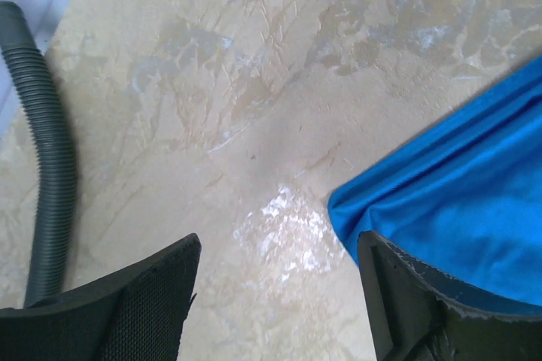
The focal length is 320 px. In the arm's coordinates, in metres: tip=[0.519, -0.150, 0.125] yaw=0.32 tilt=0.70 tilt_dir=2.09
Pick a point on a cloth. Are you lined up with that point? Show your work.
Cloth: pixel (489, 197)
Going straight down, the gripper lands at: (311, 197)
Error right in the image ≈ 0.127 m
Error up in the image ≈ 0.005 m
Image right, in the arm's axes = (cos(yaw), sin(yaw)) = (cos(0.32), sin(0.32)) = (0.949, 0.315)
Image up, in the arm's axes = (-sin(yaw), cos(yaw)) = (-0.315, 0.949)
Move = error right × image right + error up × image up = 0.127 × (0.949, 0.315) + 0.005 × (-0.315, 0.949) = (0.119, 0.045) m
New position = tip + move = (0.519, -0.150) + (0.119, 0.045) = (0.638, -0.105) m
Length of the move = √(0.119² + 0.045²) = 0.127 m
Lined up (within 0.02 m)? 0.127 ≥ 0.02, so no
